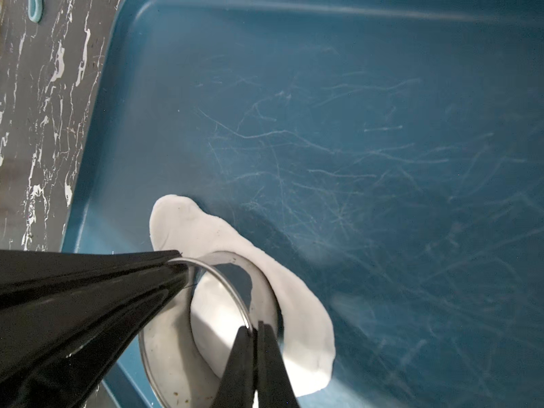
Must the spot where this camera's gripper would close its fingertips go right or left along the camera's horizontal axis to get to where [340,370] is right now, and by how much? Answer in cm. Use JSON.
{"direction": "right", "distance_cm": 4.0}

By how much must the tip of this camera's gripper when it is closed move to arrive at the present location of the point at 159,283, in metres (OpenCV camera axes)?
(-0.045, -0.018, 0.005)

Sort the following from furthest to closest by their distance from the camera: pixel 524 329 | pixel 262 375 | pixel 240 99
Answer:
pixel 240 99 > pixel 524 329 > pixel 262 375

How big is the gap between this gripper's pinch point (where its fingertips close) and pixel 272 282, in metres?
0.037

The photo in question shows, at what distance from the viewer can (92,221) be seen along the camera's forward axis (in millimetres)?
206

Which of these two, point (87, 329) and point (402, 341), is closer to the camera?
point (87, 329)

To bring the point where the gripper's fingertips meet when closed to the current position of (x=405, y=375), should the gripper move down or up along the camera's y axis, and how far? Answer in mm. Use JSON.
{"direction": "down", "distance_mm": 17}

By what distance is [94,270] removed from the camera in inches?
3.59

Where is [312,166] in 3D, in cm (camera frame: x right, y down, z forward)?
(1.9, -1.7, 11.4)

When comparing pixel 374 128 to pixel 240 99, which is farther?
pixel 240 99

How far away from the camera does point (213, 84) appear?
0.140 metres

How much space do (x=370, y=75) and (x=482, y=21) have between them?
3.7 cm

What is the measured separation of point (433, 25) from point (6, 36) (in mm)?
579

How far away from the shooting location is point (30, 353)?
64 millimetres

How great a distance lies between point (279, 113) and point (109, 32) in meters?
0.204

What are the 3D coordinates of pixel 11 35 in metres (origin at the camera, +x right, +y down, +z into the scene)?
(-0.406, -0.246, 0.329)

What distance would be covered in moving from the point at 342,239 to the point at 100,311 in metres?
0.104

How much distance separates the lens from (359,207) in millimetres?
105

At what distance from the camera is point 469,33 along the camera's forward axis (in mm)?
89

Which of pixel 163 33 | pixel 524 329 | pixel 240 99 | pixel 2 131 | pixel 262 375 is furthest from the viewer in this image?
pixel 2 131

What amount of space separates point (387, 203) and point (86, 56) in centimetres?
30.4

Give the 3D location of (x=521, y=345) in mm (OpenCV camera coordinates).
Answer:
(86, 46, 85)

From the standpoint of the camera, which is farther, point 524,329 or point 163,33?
point 163,33

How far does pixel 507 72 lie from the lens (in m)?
0.085

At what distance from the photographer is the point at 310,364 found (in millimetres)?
122

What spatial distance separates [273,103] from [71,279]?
117 millimetres

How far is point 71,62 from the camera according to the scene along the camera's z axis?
9.38 inches
